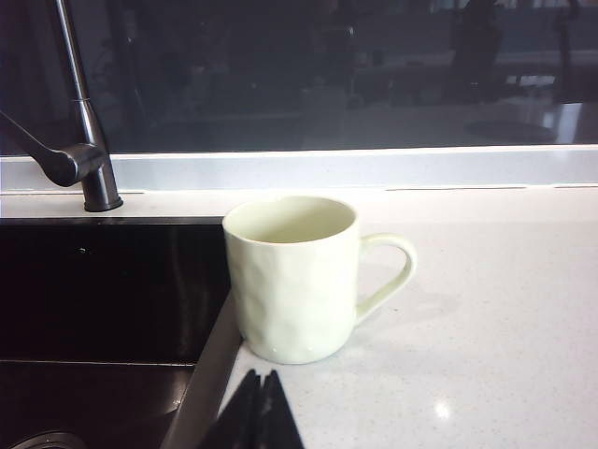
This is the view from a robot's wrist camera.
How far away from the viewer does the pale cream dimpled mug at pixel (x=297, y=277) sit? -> 25.6 cm
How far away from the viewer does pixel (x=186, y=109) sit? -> 60.2 cm
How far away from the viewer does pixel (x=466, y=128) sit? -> 58.7 cm
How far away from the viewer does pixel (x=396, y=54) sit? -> 55.8 cm
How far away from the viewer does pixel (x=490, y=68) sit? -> 55.7 cm
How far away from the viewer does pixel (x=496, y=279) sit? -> 37.1 cm
